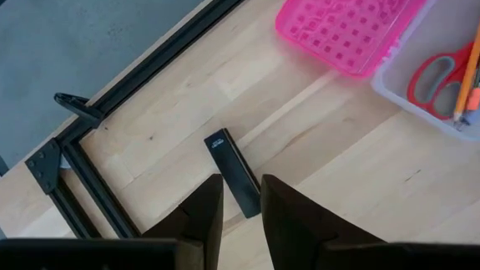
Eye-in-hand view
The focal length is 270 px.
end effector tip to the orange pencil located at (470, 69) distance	0.368 m
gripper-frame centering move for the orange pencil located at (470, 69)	right: 0.286 m, then up: 0.028 m
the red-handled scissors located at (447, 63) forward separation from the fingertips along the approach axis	0.248 m
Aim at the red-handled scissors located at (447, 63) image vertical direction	up
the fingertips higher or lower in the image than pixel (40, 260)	higher
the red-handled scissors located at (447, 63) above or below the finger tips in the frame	above
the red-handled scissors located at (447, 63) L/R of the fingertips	right
